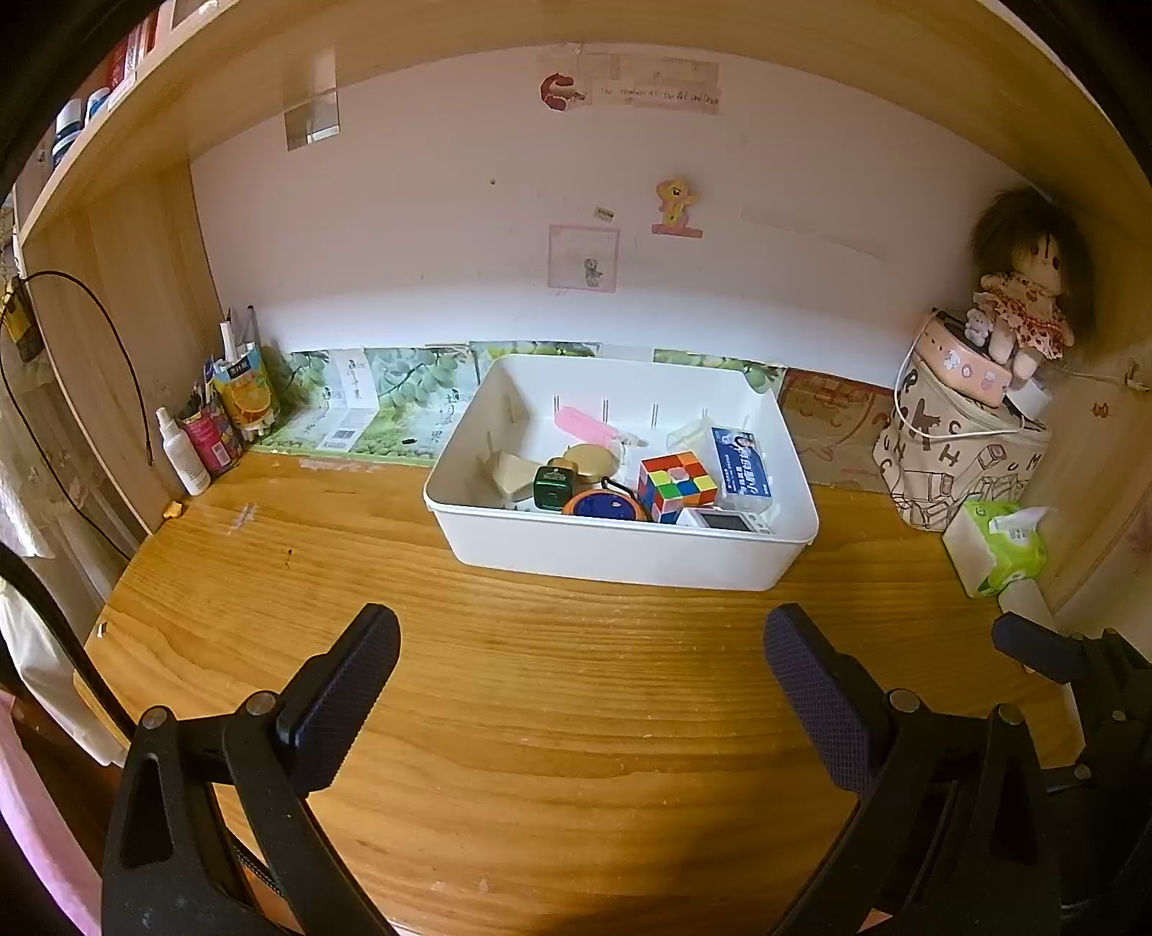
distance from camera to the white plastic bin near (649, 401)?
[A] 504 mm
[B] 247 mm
A
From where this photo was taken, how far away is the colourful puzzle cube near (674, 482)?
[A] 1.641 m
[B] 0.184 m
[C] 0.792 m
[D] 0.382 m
D
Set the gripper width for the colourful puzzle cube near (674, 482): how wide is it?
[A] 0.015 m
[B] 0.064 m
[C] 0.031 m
B
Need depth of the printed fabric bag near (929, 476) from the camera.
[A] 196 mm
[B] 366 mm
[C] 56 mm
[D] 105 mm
B
